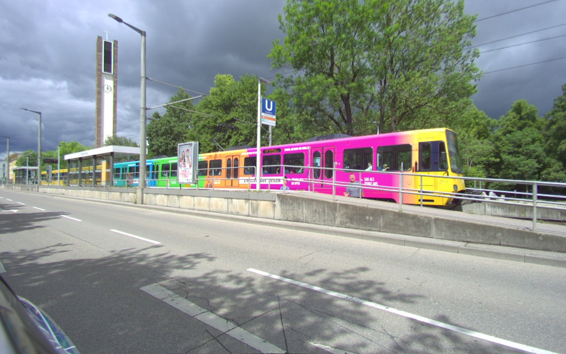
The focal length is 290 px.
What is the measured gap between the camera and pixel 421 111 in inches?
775

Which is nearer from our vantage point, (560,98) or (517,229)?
(517,229)

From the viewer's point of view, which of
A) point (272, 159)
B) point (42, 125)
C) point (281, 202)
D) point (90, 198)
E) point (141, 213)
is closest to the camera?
point (281, 202)

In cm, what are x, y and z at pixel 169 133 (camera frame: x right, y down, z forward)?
(-1288, -487, 3481)

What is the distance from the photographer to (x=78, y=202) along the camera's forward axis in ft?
65.0

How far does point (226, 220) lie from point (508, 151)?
59.6 metres

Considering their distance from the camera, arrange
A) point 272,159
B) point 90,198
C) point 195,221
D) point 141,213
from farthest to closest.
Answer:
1. point 90,198
2. point 272,159
3. point 141,213
4. point 195,221

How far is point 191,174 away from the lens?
13.2 meters

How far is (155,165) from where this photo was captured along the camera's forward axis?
2729cm

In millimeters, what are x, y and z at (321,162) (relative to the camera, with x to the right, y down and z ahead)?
(2209, -668, 15079)

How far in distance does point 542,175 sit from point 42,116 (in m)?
77.9

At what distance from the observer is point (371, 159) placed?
13.0 metres

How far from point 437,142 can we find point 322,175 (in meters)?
5.40

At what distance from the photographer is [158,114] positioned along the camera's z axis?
119 feet

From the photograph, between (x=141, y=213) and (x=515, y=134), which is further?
(x=515, y=134)

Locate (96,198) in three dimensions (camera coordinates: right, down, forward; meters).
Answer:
(-13.19, 1.55, 21.31)

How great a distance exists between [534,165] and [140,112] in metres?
57.1

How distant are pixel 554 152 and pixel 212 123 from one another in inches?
2048

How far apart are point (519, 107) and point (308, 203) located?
61243mm

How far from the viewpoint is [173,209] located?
1328cm

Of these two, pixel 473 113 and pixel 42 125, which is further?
pixel 42 125

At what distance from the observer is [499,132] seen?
53266 mm

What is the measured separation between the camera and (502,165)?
2119 inches
